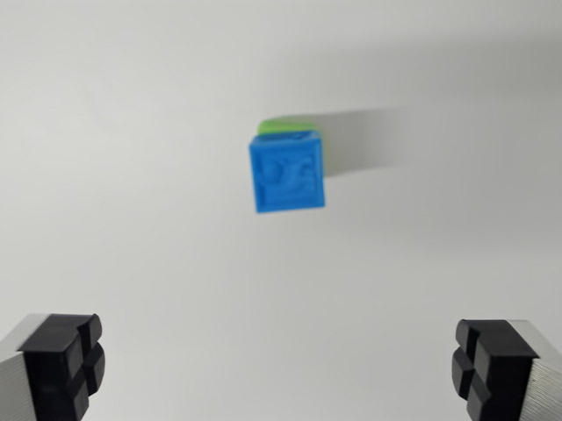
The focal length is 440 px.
From where the picture was taken, the surface at (x=367, y=178) is about 44 cm away.
From the lens, the surface at (x=248, y=231) is about 45 cm away.
The surface at (x=498, y=72) appears at a camera distance of 41 cm.
